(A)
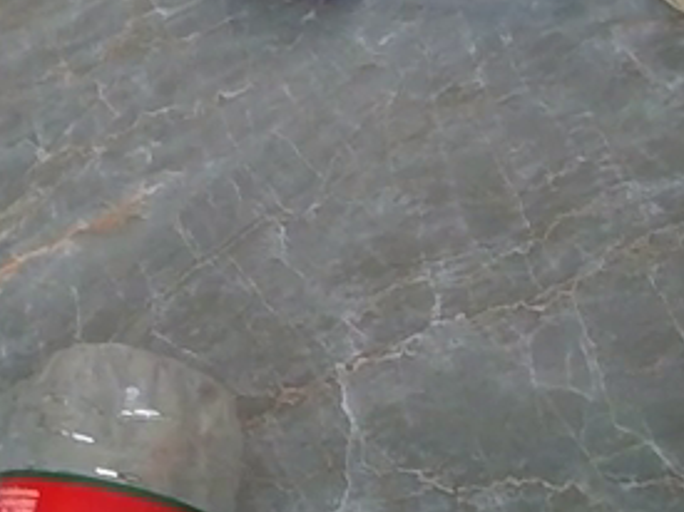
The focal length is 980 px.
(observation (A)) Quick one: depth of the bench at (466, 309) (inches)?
11.4 in
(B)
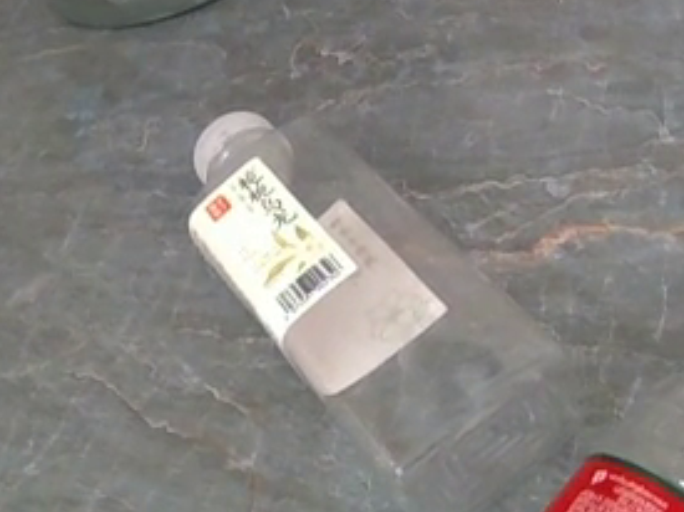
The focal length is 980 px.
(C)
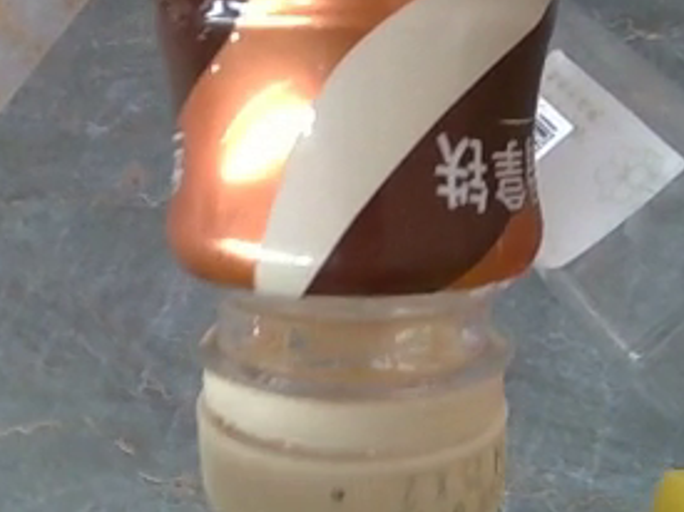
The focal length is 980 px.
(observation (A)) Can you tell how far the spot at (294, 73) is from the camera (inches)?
14.2 in
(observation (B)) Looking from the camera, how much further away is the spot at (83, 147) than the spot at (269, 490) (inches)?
6.2 in
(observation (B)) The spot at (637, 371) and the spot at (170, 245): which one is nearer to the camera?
the spot at (637, 371)
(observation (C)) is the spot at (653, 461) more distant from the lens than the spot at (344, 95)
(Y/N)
Y
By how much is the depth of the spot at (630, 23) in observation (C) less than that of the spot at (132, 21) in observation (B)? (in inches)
7.8 in
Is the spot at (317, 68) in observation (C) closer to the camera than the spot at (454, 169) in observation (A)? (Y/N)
Y
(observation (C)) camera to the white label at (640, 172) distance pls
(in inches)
13.2 in
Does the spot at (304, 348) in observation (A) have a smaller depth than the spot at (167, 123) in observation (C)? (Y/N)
Y
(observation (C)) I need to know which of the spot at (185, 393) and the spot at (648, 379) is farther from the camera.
the spot at (185, 393)
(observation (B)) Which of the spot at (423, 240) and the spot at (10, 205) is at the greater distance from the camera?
the spot at (10, 205)
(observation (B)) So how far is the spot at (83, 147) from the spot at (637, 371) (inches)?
12.1 in
